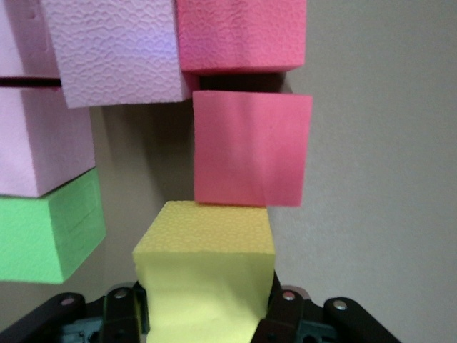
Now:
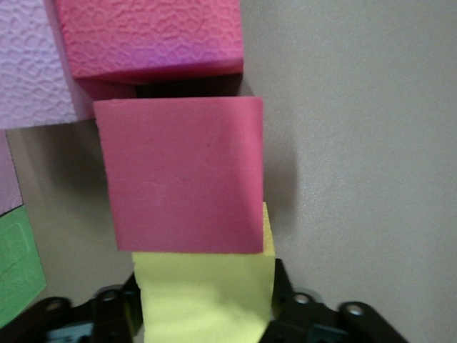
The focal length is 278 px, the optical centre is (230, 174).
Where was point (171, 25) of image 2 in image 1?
[256, 39]
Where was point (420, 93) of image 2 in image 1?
[423, 97]
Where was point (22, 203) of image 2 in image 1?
[95, 165]
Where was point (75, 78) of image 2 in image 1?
[182, 71]
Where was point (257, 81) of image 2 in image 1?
[296, 79]
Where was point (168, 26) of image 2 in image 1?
[254, 40]
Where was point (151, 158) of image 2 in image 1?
[231, 131]
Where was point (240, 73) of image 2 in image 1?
[284, 72]
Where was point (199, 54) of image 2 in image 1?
[273, 61]
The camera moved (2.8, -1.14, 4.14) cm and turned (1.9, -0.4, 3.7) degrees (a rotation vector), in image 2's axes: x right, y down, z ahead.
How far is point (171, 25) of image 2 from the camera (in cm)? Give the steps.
Same point in image 1: (256, 39)
Lens distortion: small
Without the rotation = (256, 39) rotated by (-1.9, 0.4, -3.7) degrees = (249, 49)
Disparity in x = 249 - 171 = 78 px
Pixels from centre = 249 - 230 = 19 px
Depth = (focal length · move right - pixels from centre · move ahead) / disparity = (278 · 2.8 - 19 · 4.14) / 78 = (778.4 - 78.66) / 78 = 699.74 / 78 = 9.0 cm
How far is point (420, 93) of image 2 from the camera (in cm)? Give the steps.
Same point in image 1: (423, 97)
Lens distortion: small
Without the rotation = (423, 97) rotated by (-1.9, 0.4, -3.7) degrees = (419, 94)
Disparity in x = 419 - 420 = -1 px, too small to triangulate
Depth by eye ≈ 14.4 cm
